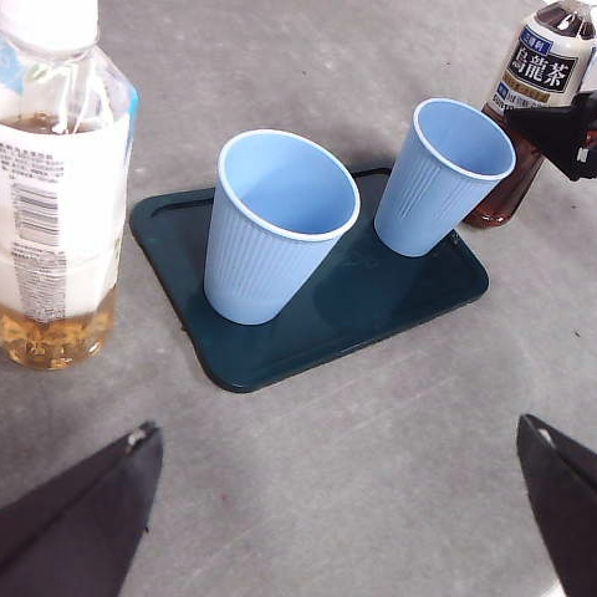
- the dark tray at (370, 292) left-right offset relative to the gripper: 0.021 meters to the right
- fingertip approach distance the bottle at (42, 105): 0.103 meters
- left or right from the gripper to the bottle at (42, 105): Left
- the blue cup at (286, 199) along-axis offset from the jaw tips: 0.260 meters
- the dark tray offset from the jaw tips along pointing direction: 0.306 meters
